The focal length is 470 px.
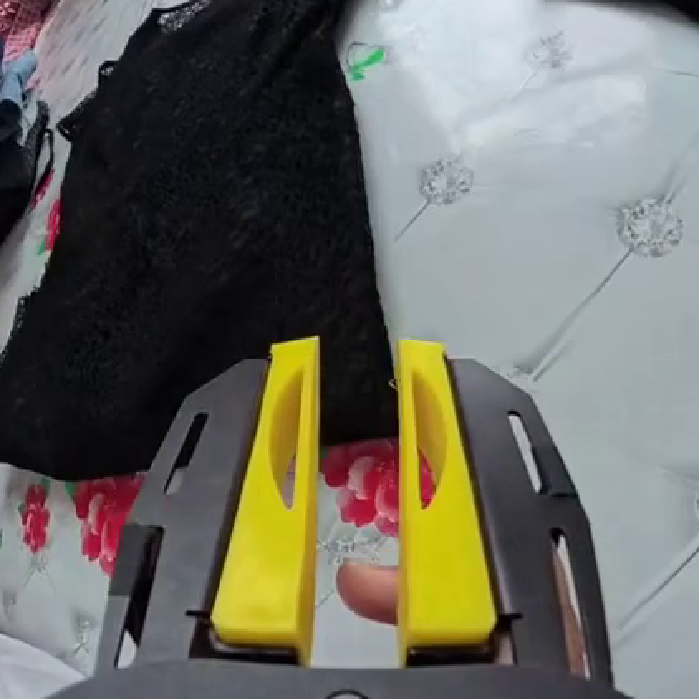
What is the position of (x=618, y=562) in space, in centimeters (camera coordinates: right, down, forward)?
(12.7, 9.9, 18.6)

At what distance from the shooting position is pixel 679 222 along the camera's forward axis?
0.209 meters

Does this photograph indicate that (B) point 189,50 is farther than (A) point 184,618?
Yes

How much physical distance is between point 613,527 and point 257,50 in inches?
19.60

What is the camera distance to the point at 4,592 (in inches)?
17.94

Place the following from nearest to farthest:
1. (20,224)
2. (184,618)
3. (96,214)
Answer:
(184,618), (96,214), (20,224)

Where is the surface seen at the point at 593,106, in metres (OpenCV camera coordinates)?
(0.152, -0.150, 0.246)

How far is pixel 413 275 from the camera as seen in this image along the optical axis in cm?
27.9

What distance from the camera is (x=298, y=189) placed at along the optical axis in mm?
331

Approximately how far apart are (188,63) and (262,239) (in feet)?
1.090

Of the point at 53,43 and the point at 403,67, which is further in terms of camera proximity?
the point at 53,43

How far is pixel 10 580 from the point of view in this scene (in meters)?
0.451

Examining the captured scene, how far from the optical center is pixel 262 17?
0.427 metres

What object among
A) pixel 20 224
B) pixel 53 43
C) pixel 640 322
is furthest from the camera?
pixel 53 43

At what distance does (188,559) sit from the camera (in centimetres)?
6.7

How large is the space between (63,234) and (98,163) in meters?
0.102

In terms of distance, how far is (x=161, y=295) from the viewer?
38.2 centimetres

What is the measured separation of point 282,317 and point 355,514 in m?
0.135

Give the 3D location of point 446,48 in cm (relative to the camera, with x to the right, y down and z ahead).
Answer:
(7.5, -22.9, 31.2)

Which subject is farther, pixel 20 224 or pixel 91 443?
pixel 20 224

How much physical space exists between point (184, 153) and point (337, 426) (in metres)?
0.327

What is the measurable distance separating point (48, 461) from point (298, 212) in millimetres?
355

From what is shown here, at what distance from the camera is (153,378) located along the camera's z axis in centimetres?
36.0
